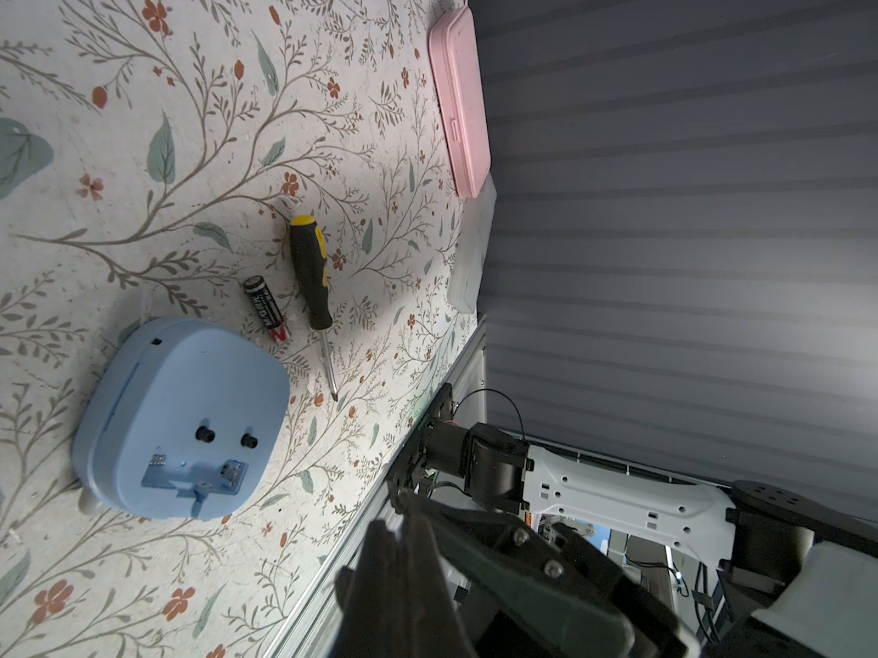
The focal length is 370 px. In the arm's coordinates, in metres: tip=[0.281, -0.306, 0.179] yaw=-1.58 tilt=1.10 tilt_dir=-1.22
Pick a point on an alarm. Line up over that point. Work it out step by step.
Alarm: at (186, 416)
Going straight down, the gripper lands at: (134, 437)
Gap right in the image ≈ 0.023 m
Gap up in the image ≈ 0.001 m
Image right, in the arm's axes = (cos(yaw), sin(yaw)) = (cos(-1.58), sin(-1.58)) = (-0.009, -1.000)
Image up, in the arm's axes = (-sin(yaw), cos(yaw)) = (1.000, -0.009)
Move = gap right * image right + gap up * image up = 0.023 * (-0.009, -1.000) + 0.001 * (1.000, -0.009) = (0.001, -0.023) m
New position = tip + move = (0.281, -0.306) + (0.001, -0.023) = (0.282, -0.329) m
Distance to move = sqrt(0.001^2 + (-0.023)^2) = 0.023 m
Already lined up (within 0.02 m)? 0.023 >= 0.02, so no
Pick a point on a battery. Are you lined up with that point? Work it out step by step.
Battery: at (266, 310)
Going straight down, the gripper lands at: (134, 437)
Gap right in the image ≈ 0.097 m
Gap up in the image ≈ 0.041 m
Image right, in the arm's axes = (cos(yaw), sin(yaw)) = (cos(-1.58), sin(-1.58)) = (-0.009, -1.000)
Image up, in the arm's axes = (-sin(yaw), cos(yaw)) = (1.000, -0.009)
Move = gap right * image right + gap up * image up = 0.097 * (-0.009, -1.000) + 0.041 * (1.000, -0.009) = (0.040, -0.097) m
New position = tip + move = (0.281, -0.306) + (0.040, -0.097) = (0.321, -0.403) m
Distance to move = sqrt(0.040^2 + (-0.097)^2) = 0.105 m
Lined up (within 0.02 m)? 0.105 >= 0.02, so no
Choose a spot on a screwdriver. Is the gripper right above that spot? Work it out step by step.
Screwdriver: at (311, 279)
Going straight down, the gripper lands at: (134, 437)
Gap right in the image ≈ 0.131 m
Gap up in the image ≈ 0.058 m
Image right, in the arm's axes = (cos(yaw), sin(yaw)) = (cos(-1.58), sin(-1.58)) = (-0.009, -1.000)
Image up, in the arm's axes = (-sin(yaw), cos(yaw)) = (1.000, -0.009)
Move = gap right * image right + gap up * image up = 0.131 * (-0.009, -1.000) + 0.058 * (1.000, -0.009) = (0.057, -0.132) m
New position = tip + move = (0.281, -0.306) + (0.057, -0.132) = (0.338, -0.438) m
Distance to move = sqrt(0.057^2 + (-0.132)^2) = 0.144 m
Lined up (within 0.02 m)? 0.144 >= 0.02, so no
